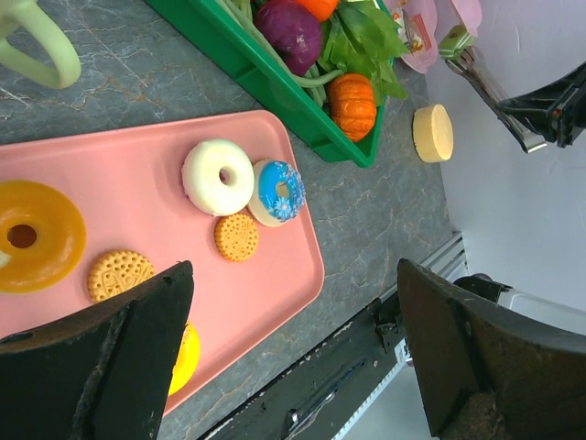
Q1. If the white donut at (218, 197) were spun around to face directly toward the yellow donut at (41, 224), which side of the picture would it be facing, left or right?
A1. left

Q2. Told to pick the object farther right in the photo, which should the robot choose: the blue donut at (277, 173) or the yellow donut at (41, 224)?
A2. the blue donut

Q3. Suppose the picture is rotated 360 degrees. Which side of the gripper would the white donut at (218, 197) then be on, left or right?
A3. left

